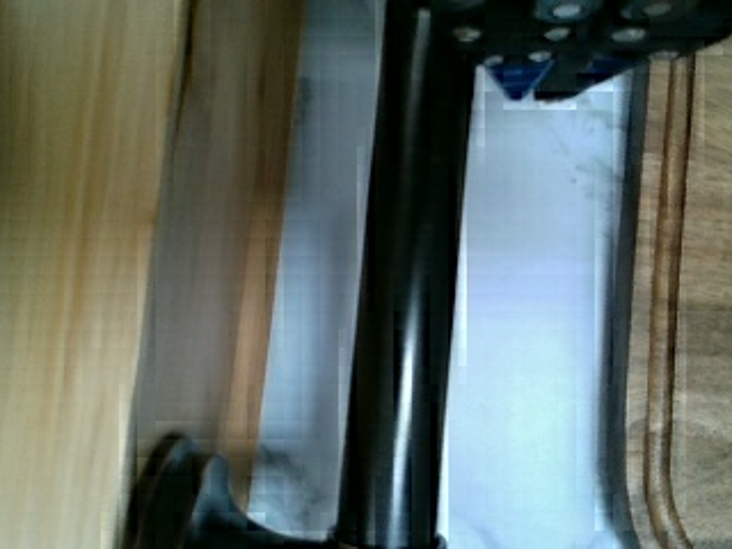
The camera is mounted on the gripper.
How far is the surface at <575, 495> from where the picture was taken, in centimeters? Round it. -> 22 cm
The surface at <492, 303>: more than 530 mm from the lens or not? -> no
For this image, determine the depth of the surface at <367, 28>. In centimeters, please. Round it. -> 22 cm
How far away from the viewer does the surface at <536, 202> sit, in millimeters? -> 226 mm
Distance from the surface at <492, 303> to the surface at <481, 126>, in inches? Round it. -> 2 in
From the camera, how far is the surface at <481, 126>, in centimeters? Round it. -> 23 cm
